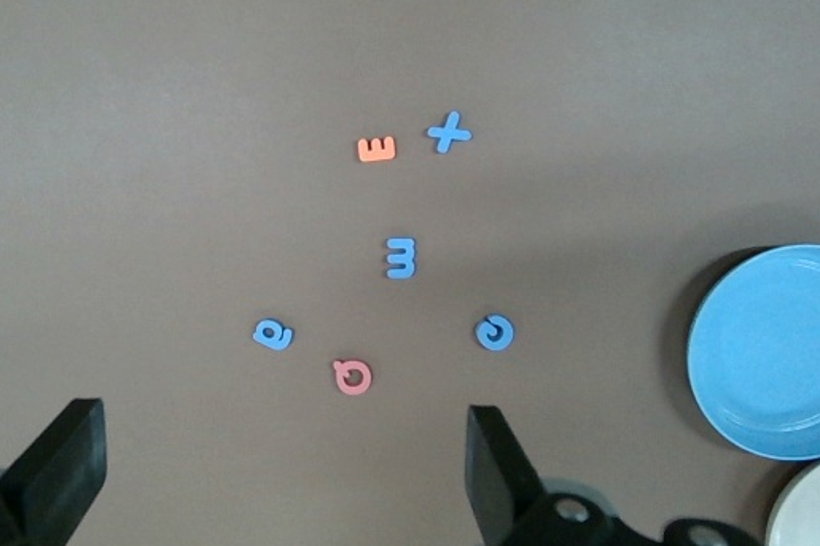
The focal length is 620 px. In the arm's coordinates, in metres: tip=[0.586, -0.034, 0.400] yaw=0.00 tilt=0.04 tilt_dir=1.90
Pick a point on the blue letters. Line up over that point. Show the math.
Blue letters: at (400, 257)
Going straight down, the gripper lands at: (320, 246)
Gap right in the image ≈ 0.073 m
Gap up in the image ≈ -0.010 m
Image right, in the arm's axes = (cos(yaw), sin(yaw)) = (cos(0.00), sin(0.00)) = (1.000, 0.000)
Image up, in the arm's axes = (-sin(yaw), cos(yaw)) = (0.000, 1.000)
Move = gap right × image right + gap up × image up = 0.073 × (1.000, 0.000) + (-0.010) × (0.000, 1.000) = (0.073, -0.010) m
Target = tip + move = (0.586, -0.034) + (0.073, -0.010) = (0.659, -0.044) m
Length of the move = √(0.073² + (-0.010)²) = 0.074 m
Lined up before the move (within 0.02 m)? 0.074 ≥ 0.02, so no
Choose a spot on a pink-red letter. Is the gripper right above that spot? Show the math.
Pink-red letter: at (352, 376)
Going straight down, the gripper lands at: (320, 246)
Gap right in the image ≈ 0.029 m
Gap up in the image ≈ -0.123 m
Image right, in the arm's axes = (cos(yaw), sin(yaw)) = (cos(0.00), sin(0.00)) = (1.000, 0.000)
Image up, in the arm's axes = (-sin(yaw), cos(yaw)) = (0.000, 1.000)
Move = gap right × image right + gap up × image up = 0.029 × (1.000, 0.000) + (-0.123) × (0.000, 1.000) = (0.029, -0.123) m
Target = tip + move = (0.586, -0.034) + (0.029, -0.123) = (0.615, -0.157) m
Length of the move = √(0.029² + (-0.123)²) = 0.126 m
Lined up (within 0.02 m)? 0.126 ≥ 0.02, so no
